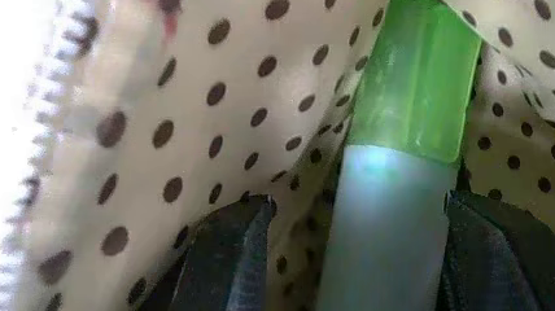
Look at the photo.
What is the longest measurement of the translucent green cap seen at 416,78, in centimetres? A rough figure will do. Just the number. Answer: 3
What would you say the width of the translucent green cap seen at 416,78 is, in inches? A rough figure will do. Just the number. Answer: 1
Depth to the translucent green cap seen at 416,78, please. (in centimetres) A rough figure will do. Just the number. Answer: 11
